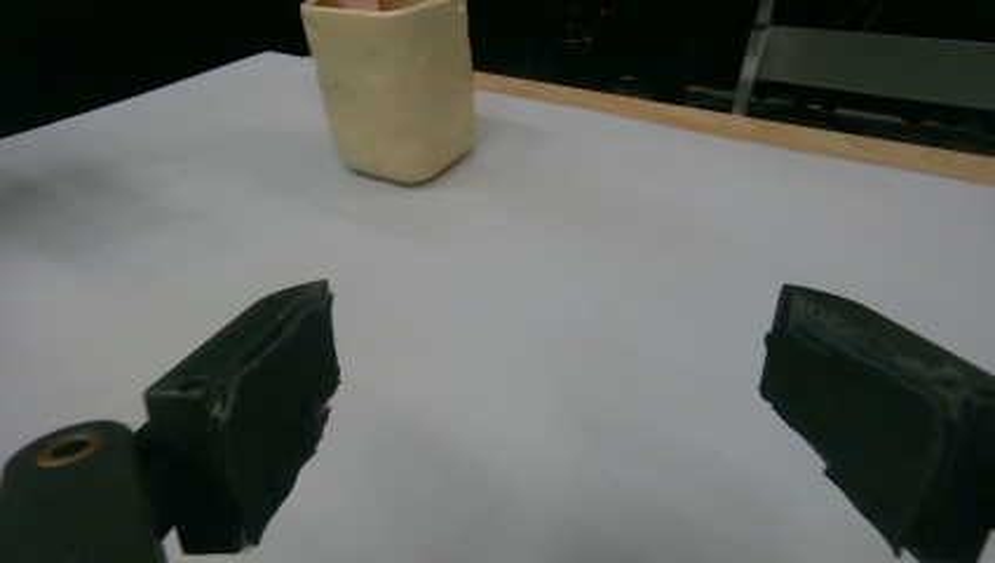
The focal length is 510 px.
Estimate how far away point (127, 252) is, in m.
0.31
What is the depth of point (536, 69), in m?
1.57
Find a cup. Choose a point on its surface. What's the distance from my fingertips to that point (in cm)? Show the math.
Where the fingertips would meet: pixel (537, 310), depth ≈ 11.2 cm
Cup: pixel (393, 83), depth ≈ 30.0 cm
Ahead = object depth - fingertip depth = 30.0 - 11.2 = 18.8 cm
Right of the fingertips ≈ -7.0 cm
Down from the fingertips ≈ -12.3 cm
Distance = sqrt(ahead^2 + right^2 + down^2) = sqrt(18.8^2 + (-7.0)^2 + (-12.3)^2) = 23.5 cm
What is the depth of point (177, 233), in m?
0.32
